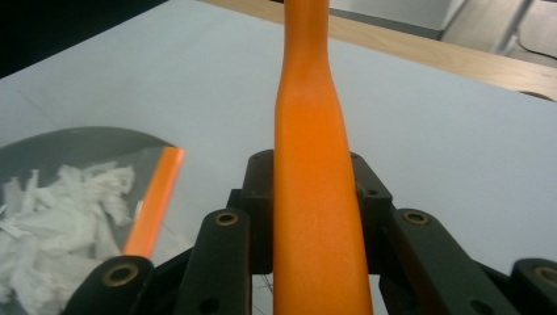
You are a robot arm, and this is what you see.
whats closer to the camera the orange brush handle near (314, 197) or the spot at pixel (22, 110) The orange brush handle near (314, 197).
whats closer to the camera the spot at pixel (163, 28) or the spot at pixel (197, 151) The spot at pixel (197, 151).
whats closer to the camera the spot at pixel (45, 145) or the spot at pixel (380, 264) The spot at pixel (380, 264).
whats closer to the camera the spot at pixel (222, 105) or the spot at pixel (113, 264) The spot at pixel (113, 264).
